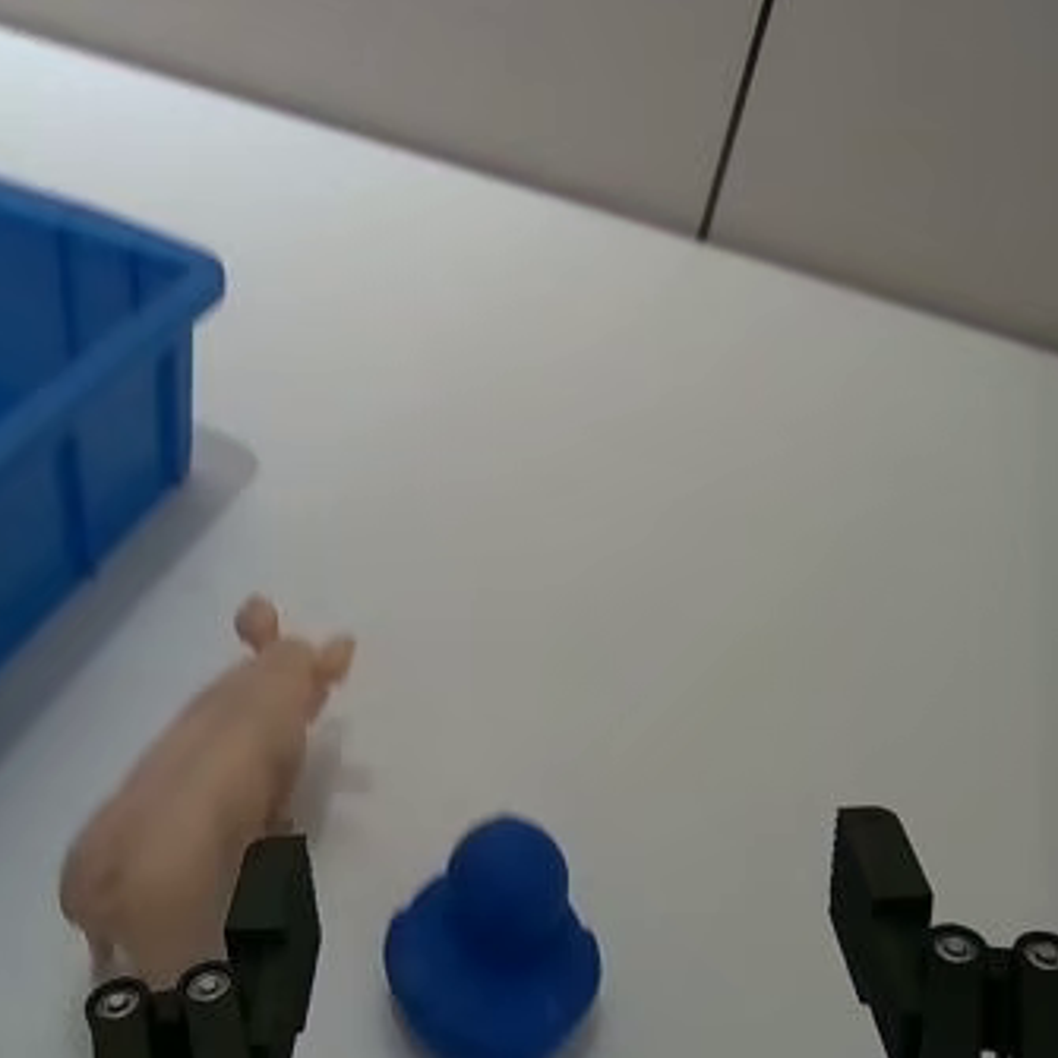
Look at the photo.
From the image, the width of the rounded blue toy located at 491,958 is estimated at 4.3 cm.
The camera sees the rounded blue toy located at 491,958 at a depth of 25.8 cm.
